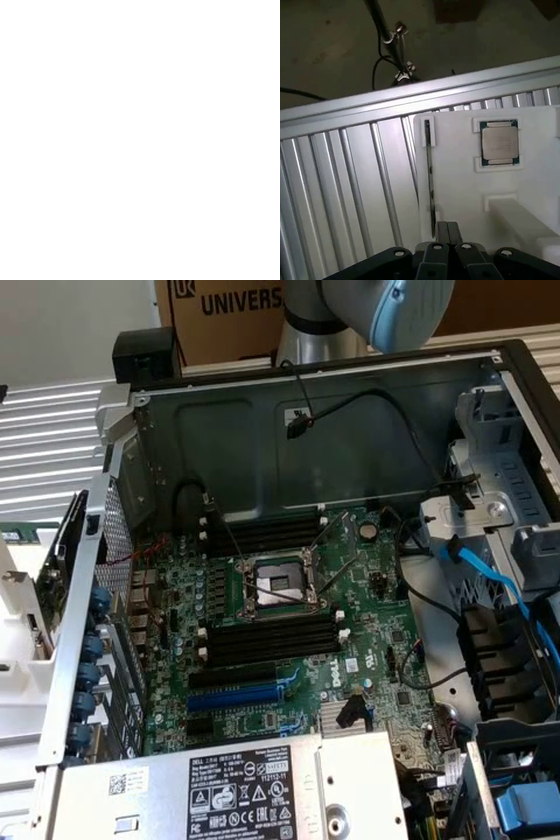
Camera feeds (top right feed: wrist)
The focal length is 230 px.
Query: Next, the distance between the white holder at pixel (465,193) and the processor chip at pixel (500,143). In m, please.
Result: Roughly 0.074 m.
Query: Give me the range from the camera to the white post at pixel (518,216). In m, please.
Result: Roughly 0.210 m.
Query: Could you estimate how far the processor chip at pixel (500,143) is from the camera? In m, please.
Result: Roughly 0.266 m.
Query: Give me the depth of the white holder at pixel (465,193). In m, please.
Result: Roughly 0.281 m.
Query: Work out how far the spot at pixel (538,30) is from the white post at pixel (518,216). In m, please.
Result: Roughly 1.198 m.
Query: distance from camera to the spot at pixel (411,103)? In m, please.
Result: Roughly 0.288 m.
